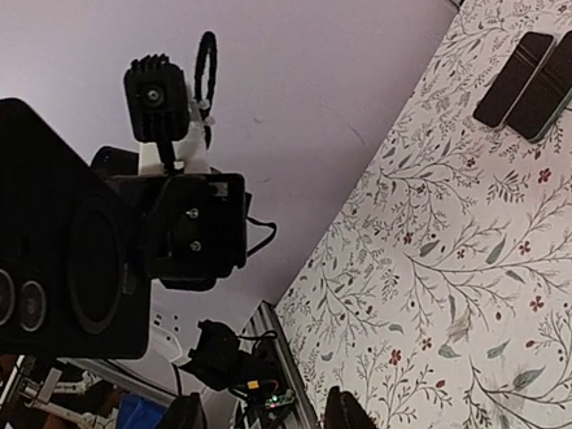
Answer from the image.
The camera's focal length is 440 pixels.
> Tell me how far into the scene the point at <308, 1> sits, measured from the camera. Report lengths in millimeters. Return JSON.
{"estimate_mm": 738}
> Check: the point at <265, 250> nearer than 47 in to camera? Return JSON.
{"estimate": true}
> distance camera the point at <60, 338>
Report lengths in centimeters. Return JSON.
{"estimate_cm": 12.9}
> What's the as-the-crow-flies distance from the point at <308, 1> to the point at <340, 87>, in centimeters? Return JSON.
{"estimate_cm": 17.0}
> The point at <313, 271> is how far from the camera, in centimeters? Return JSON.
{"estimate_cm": 75.5}
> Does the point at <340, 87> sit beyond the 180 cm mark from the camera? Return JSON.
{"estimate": false}
